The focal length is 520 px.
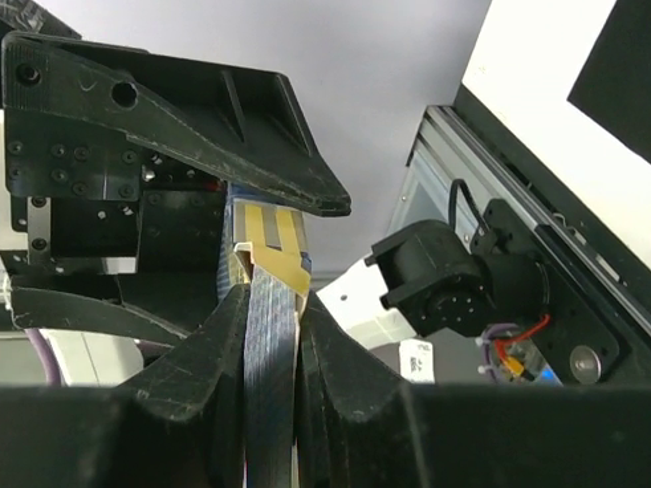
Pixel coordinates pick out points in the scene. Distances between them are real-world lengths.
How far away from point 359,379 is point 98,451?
55 mm

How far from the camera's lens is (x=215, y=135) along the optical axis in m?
0.166

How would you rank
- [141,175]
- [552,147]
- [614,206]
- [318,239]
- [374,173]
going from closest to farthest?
[141,175] < [614,206] < [552,147] < [374,173] < [318,239]

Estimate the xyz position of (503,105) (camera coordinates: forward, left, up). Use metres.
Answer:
(0.541, -0.180, 0.141)

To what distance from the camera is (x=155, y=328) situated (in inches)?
7.54

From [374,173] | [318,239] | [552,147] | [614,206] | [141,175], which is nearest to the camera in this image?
[141,175]

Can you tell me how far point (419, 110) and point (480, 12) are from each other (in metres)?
0.133

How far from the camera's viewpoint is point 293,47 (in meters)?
0.588

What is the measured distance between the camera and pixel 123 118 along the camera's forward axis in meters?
0.166

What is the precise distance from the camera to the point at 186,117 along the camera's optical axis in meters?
0.166

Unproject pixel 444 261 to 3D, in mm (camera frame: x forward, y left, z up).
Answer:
(417, -92, -14)

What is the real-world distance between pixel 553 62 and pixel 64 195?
0.437 metres

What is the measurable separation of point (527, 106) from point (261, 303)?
0.466 m

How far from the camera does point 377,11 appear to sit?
1.922 ft

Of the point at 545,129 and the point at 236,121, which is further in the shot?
the point at 545,129

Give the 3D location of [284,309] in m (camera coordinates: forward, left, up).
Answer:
(0.112, 0.009, -0.014)

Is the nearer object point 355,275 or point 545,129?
point 355,275

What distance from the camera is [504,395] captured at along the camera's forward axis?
0.115ft

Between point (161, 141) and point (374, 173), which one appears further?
point (374, 173)

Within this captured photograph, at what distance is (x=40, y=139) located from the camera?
0.181 metres

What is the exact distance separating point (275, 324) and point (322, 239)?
0.675 metres

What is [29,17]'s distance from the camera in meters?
0.235

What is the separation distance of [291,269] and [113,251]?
0.361 feet
